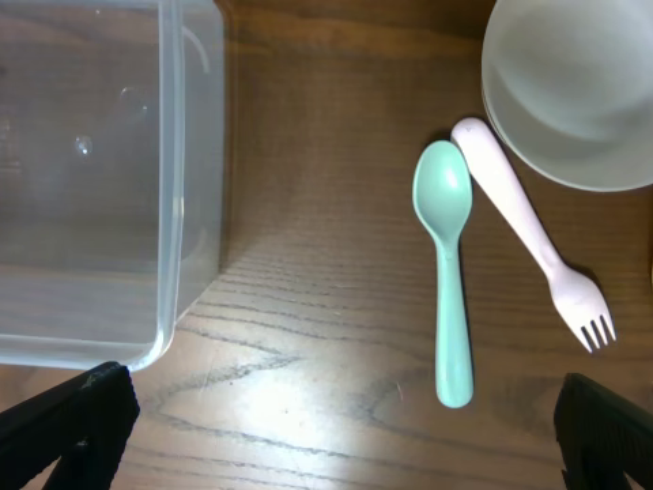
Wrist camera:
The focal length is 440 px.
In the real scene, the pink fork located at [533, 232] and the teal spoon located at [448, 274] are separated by 5.5 cm, point to point.
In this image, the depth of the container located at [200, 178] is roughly 26.3 cm.
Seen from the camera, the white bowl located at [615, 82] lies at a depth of 23.5 cm.
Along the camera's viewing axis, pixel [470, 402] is 27.4 cm out.
